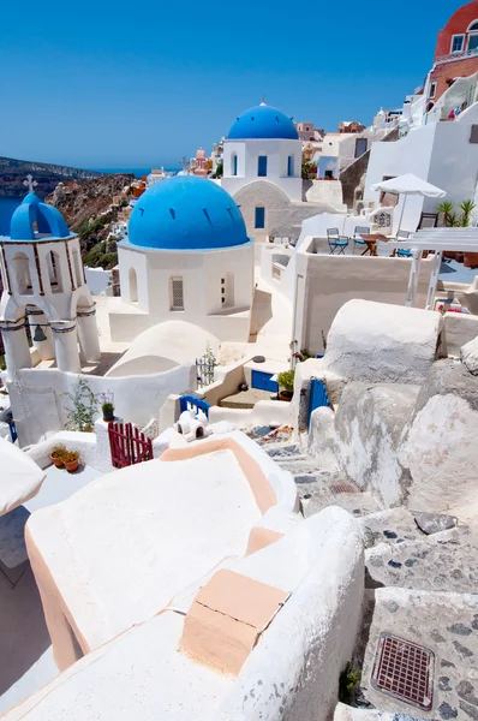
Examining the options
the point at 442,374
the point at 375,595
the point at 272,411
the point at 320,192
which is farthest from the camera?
the point at 320,192

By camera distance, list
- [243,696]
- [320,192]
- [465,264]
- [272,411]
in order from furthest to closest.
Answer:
[320,192] > [465,264] > [272,411] > [243,696]

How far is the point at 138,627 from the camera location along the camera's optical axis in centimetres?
221

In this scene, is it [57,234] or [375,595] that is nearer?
[375,595]

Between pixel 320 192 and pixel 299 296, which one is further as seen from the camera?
pixel 320 192

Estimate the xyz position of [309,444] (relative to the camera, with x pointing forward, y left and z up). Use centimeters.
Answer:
(681, -108, -128)

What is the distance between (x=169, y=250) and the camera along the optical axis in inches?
518

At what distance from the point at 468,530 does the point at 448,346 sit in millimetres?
3359

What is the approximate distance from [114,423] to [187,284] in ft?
20.9

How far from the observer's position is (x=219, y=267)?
1356 centimetres

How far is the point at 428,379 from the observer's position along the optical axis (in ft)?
13.6

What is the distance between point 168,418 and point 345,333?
5006 mm

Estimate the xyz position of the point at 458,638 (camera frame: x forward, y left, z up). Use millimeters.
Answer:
(2561, -1267, -1607)

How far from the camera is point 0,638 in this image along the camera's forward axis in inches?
203

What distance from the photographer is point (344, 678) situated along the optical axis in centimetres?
223

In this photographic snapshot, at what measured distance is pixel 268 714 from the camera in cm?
149

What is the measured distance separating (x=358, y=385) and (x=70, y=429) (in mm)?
7632

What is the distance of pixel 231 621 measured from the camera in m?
1.86

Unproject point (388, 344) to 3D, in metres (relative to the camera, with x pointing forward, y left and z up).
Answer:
(5.70, -1.92, 0.21)

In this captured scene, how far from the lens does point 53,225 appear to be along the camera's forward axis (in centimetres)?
1224

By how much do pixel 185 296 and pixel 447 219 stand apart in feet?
27.8

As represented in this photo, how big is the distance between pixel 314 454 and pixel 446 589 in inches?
140
